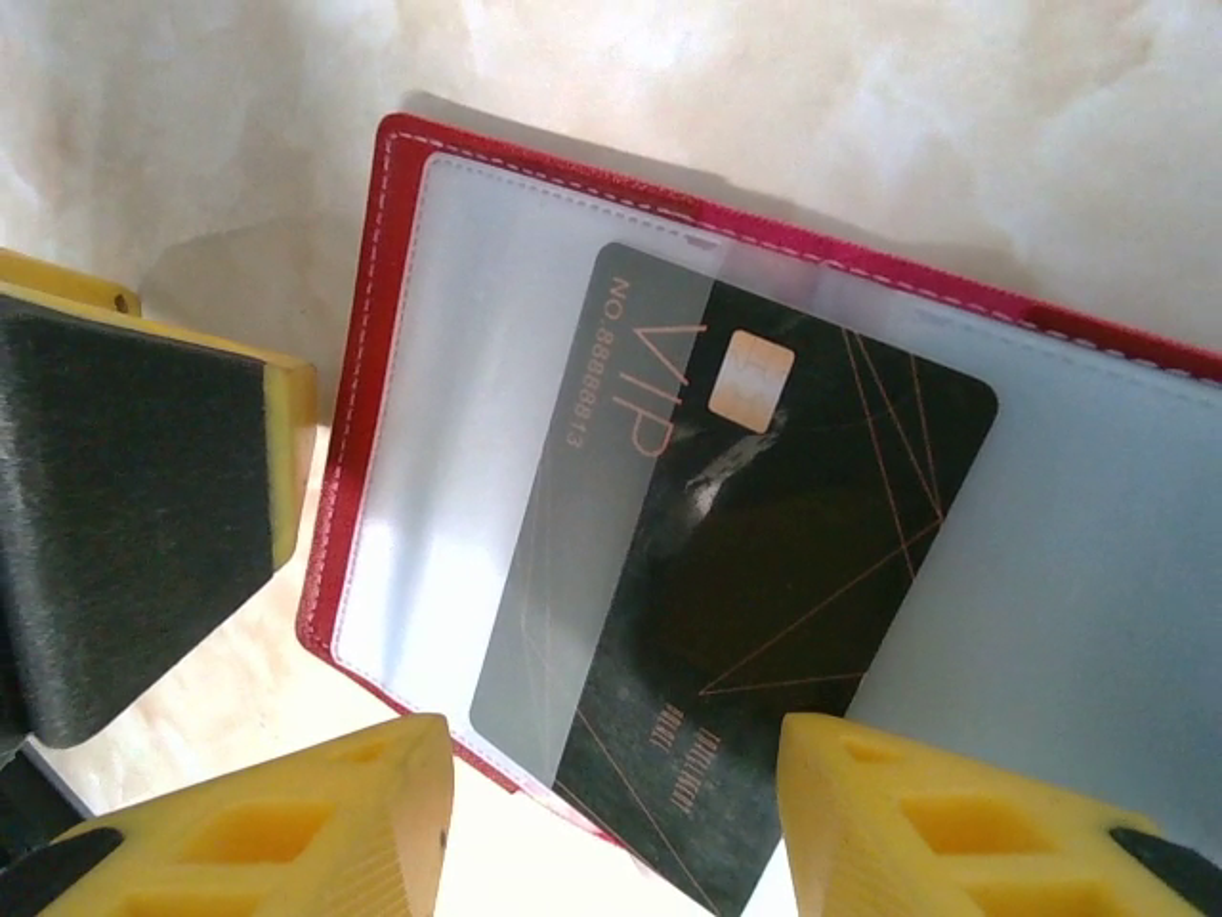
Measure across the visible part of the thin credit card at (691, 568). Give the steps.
Actual size ≈ 5.6 cm
Opposite edges: (534, 490), (872, 659)
Size in the image = √((872 - 534)² + (659 - 490)²) = 378 px
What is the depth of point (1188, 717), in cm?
8.5
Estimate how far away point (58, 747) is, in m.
0.101
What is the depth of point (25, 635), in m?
0.093
